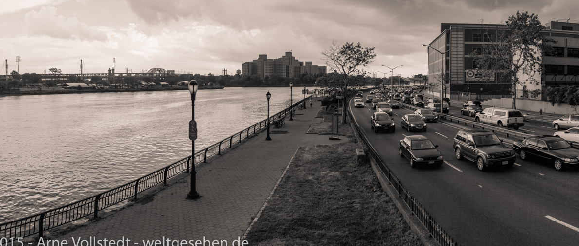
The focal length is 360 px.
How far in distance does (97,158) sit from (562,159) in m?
33.2

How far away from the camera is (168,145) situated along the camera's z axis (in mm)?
38137

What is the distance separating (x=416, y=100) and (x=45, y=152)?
5508 cm

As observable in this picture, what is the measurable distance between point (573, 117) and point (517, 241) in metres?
28.5

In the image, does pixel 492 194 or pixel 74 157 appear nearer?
pixel 492 194

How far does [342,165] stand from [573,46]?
63.3 m

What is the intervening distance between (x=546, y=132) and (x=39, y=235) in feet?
116

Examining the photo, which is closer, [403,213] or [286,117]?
[403,213]

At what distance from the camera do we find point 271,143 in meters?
28.2

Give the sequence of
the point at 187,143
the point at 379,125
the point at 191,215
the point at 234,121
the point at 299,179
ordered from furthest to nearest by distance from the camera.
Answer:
the point at 234,121 > the point at 187,143 > the point at 379,125 > the point at 299,179 > the point at 191,215

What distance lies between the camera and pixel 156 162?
29.6 meters

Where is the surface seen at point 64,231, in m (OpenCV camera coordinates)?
(-6.94, 3.34, 11.56)

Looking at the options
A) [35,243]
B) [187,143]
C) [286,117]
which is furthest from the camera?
[286,117]

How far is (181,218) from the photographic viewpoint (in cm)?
1243

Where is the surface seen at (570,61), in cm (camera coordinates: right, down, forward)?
(4798, -1047, 6038)

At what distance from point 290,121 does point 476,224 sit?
115 ft

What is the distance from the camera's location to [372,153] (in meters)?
19.3

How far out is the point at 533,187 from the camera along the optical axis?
13.8m

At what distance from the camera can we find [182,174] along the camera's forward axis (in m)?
19.1

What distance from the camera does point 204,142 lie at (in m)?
39.5

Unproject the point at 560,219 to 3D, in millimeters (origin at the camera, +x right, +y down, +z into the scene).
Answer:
(8023, 2849, 10573)

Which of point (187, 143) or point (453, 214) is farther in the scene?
point (187, 143)

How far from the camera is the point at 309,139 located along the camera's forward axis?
29849 mm
